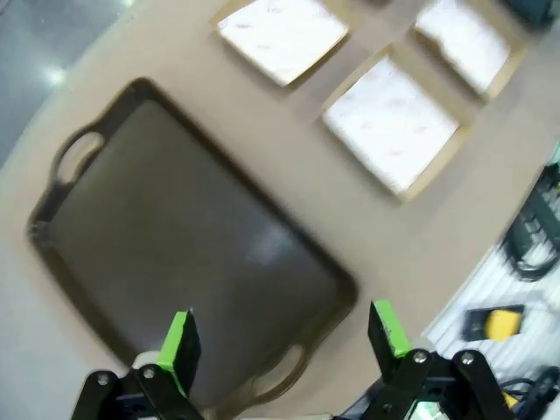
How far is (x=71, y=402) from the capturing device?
14.52 inches

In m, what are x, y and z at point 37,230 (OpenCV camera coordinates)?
(-0.352, 0.023, 0.365)

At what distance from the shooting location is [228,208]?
0.362 metres

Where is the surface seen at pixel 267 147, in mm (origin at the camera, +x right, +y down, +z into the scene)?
(-14, -78, 364)

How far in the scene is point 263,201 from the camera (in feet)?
1.178

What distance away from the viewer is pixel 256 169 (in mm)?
365

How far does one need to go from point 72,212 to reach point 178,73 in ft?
0.784

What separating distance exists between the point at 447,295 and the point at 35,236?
1.871 feet

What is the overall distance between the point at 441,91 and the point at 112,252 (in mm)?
474

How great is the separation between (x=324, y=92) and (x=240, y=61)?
11.4 cm

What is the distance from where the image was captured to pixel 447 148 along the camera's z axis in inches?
13.82

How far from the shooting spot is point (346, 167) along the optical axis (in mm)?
359

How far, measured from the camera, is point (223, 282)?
36.0cm

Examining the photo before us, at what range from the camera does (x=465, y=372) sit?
0.260ft

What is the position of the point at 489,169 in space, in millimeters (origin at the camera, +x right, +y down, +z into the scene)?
(275, -59, 349)

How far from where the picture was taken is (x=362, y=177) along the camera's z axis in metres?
0.358

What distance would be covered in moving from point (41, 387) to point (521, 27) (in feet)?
3.317

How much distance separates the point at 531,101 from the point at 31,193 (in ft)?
2.552
